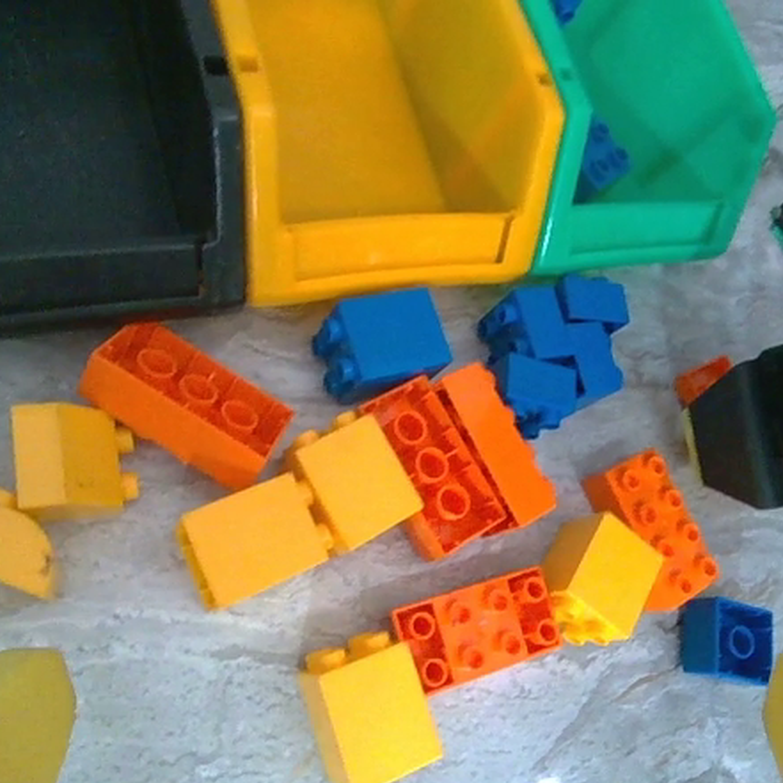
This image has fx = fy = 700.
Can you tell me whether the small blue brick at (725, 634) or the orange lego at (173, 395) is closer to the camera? The orange lego
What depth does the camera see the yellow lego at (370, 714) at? 8.6 inches
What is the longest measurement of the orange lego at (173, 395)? 2.5 inches
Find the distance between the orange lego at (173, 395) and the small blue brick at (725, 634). 9.5 inches
